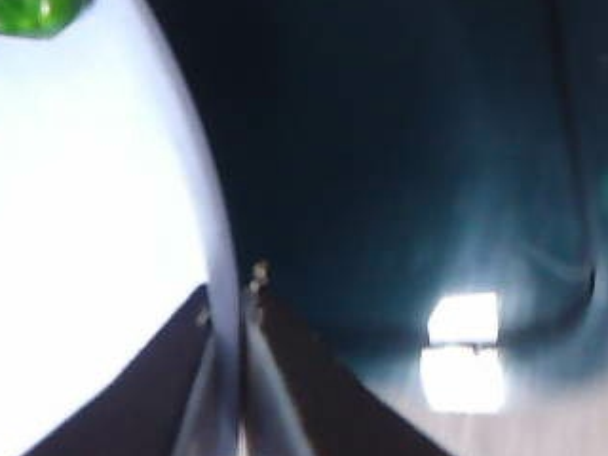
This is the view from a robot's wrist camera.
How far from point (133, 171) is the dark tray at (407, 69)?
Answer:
0.069 metres.
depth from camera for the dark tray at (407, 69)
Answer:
0.184 metres.
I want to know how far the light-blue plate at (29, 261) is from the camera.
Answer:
0.164 metres.
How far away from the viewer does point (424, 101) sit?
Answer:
0.184 metres.
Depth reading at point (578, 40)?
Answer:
0.168 metres.
